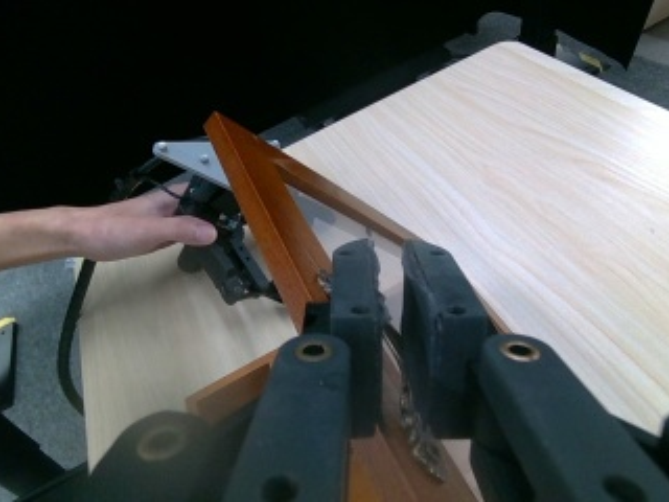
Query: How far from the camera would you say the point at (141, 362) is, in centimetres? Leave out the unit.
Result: 40.1
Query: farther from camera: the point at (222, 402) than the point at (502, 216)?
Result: no
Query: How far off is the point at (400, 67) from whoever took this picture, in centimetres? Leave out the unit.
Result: 120.2
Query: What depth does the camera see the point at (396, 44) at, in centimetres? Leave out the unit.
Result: 113.6
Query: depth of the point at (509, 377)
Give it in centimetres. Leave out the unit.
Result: 6.4
